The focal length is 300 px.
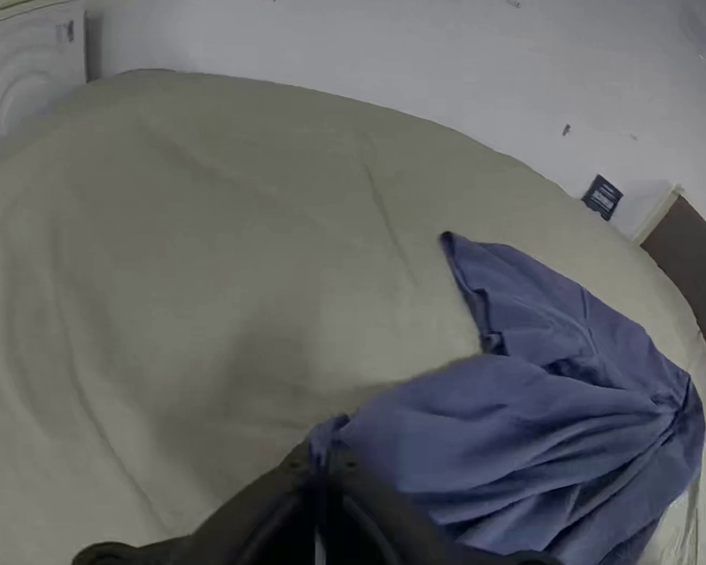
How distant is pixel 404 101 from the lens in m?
0.81

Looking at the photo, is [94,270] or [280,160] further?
[280,160]

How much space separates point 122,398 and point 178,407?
0.04 metres

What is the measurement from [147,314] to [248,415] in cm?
10.2

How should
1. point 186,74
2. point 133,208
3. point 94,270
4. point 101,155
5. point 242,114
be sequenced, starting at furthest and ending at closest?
point 186,74 > point 242,114 > point 101,155 > point 133,208 > point 94,270

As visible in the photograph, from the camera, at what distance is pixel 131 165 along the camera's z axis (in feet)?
0.94

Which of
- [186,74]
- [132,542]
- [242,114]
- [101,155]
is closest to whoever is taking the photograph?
[132,542]

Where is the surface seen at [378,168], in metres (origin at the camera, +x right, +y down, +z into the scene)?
(0.038, -0.165, 0.421)

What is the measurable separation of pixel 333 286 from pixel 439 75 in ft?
2.77

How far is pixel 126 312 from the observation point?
0.569 ft

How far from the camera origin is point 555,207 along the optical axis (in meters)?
0.64

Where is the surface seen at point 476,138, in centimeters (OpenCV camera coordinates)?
(39.4, -46.3, 85.9)

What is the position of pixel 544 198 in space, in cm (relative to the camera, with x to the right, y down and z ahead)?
(47.3, -22.0, 64.7)

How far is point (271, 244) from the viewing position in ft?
0.83

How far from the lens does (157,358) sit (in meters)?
0.16

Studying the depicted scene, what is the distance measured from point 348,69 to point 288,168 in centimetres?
64.3

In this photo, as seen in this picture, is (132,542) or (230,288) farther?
(230,288)

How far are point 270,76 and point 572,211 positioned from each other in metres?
0.95

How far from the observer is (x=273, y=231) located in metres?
0.26

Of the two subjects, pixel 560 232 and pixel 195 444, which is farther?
pixel 560 232

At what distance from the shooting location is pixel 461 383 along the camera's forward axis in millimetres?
195

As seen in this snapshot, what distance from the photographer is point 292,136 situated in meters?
0.43

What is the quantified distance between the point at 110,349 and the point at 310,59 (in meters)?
0.92
